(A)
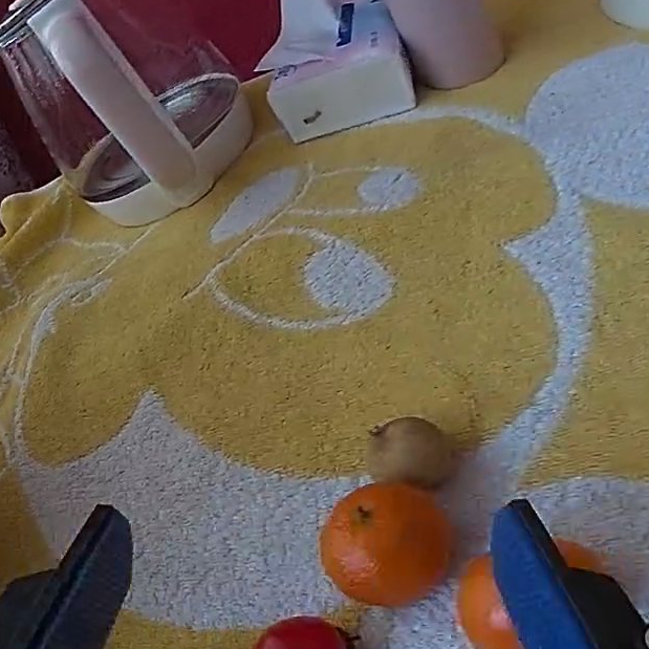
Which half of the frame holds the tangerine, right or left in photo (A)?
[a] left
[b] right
[b] right
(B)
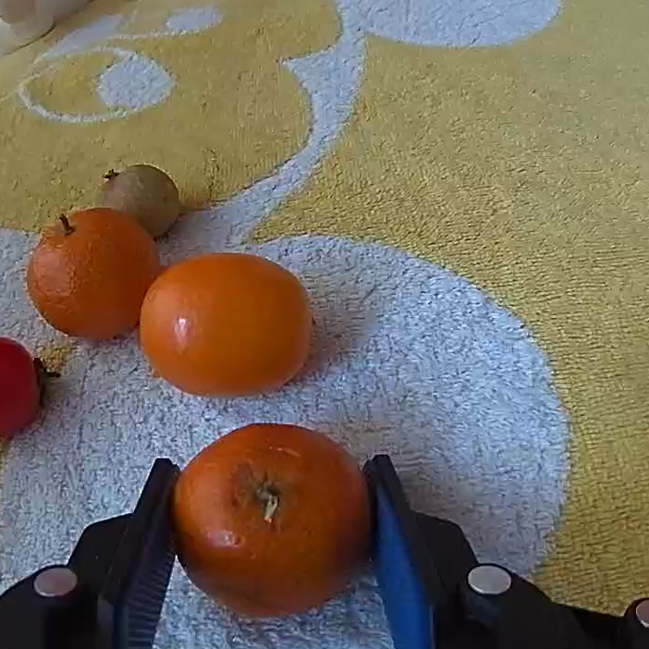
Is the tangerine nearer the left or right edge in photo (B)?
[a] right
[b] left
[b] left
